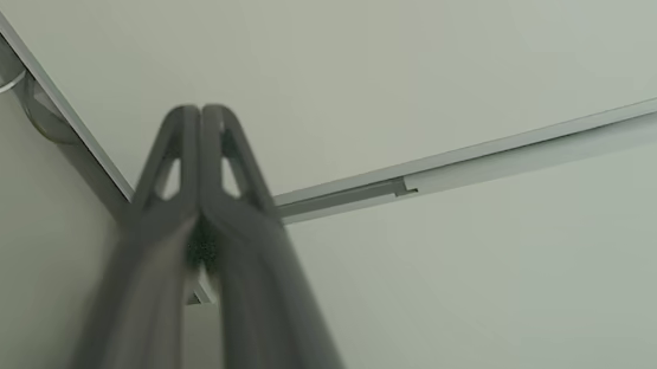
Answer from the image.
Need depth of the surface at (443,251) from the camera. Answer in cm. 107.9 centimeters from the camera.
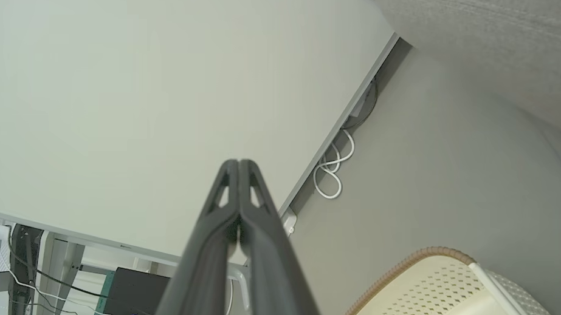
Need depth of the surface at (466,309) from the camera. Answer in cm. 48.6 centimeters from the camera.
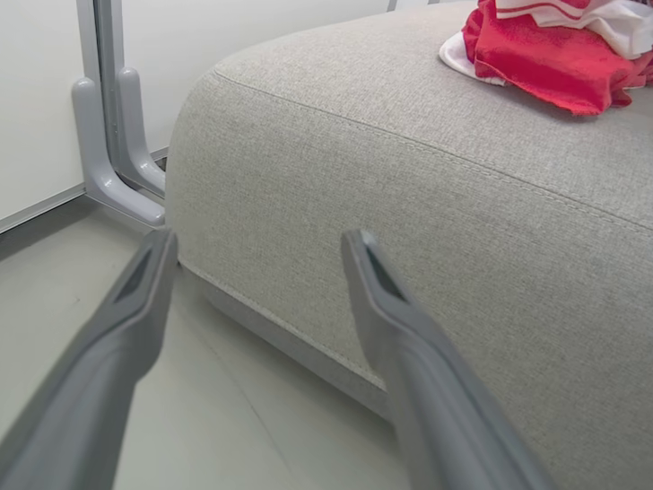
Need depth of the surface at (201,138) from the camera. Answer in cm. 40.6 centimeters from the camera.
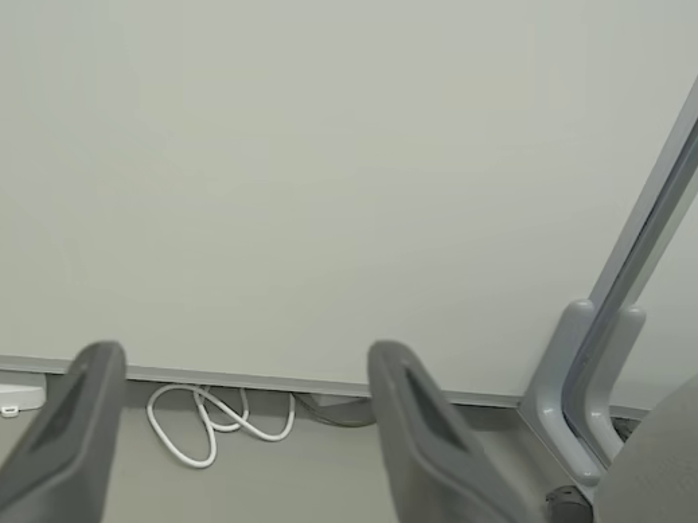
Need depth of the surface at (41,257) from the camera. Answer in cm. 70.1 centimeters from the camera.
